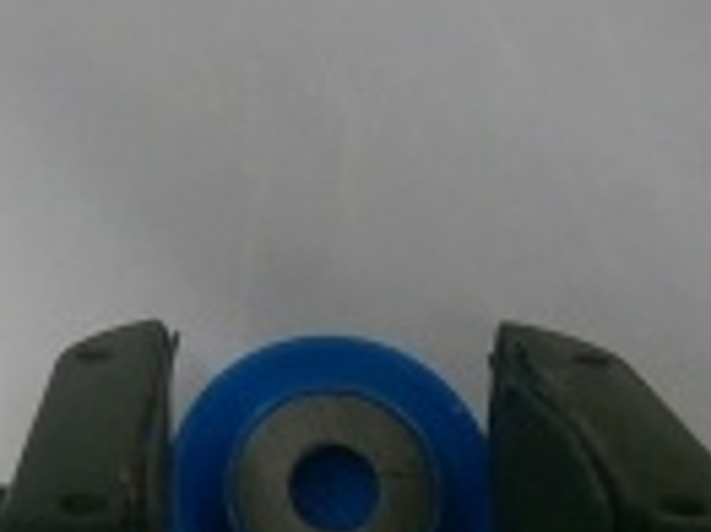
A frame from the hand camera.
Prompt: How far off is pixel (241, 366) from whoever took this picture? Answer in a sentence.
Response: It's about 0.094 meters away.

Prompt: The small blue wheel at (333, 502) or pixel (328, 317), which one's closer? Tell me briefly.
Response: Should be the small blue wheel at (333, 502).

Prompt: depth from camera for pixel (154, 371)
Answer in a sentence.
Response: The depth is 0.089 meters.

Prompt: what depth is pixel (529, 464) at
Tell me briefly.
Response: Roughly 0.086 meters from the viewpoint.

